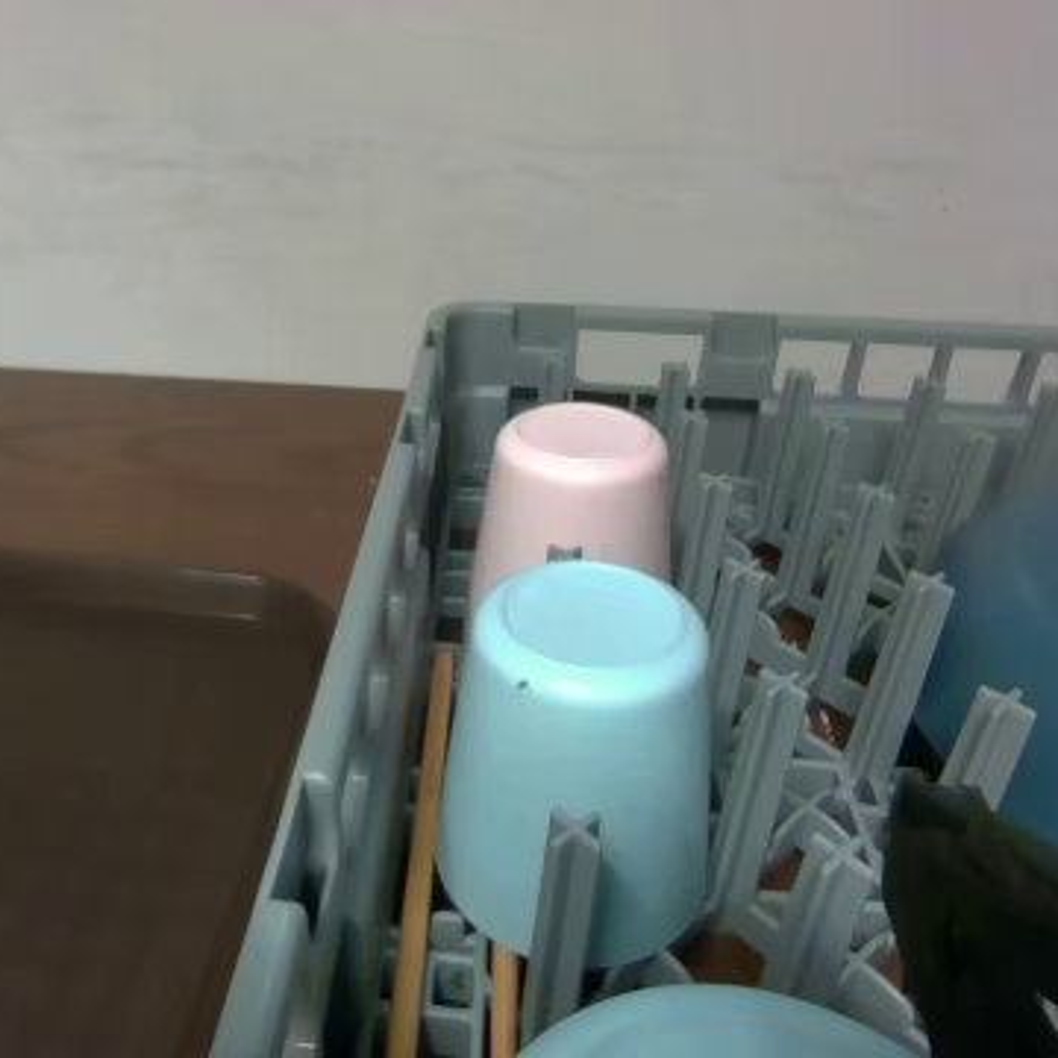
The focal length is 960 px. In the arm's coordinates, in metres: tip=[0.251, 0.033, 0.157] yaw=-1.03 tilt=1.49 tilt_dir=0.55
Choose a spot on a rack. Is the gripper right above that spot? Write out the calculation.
Rack: pixel (462, 339)
Going straight down, the gripper lands: below the picture
Gap right in the picture ≈ 0.028 m
Gap up in the picture ≈ 0.382 m
Picture right, in the arm's axes = (cos(yaw), sin(yaw)) = (cos(-1.03), sin(-1.03)) = (0.515, -0.857)
Picture up, in the arm's axes = (-sin(yaw), cos(yaw)) = (0.857, 0.515)
Move = gap right × picture right + gap up × picture up = 0.028 × (0.515, -0.857) + 0.382 × (0.857, 0.515) = (0.342, 0.173) m
Goal = tip + move = (0.251, 0.033) + (0.342, 0.173) = (0.593, 0.206) m
Distance to move = √(0.342² + 0.173²) = 0.383 m
Lined up (within 0.02 m)? 0.383 ≥ 0.02, so no
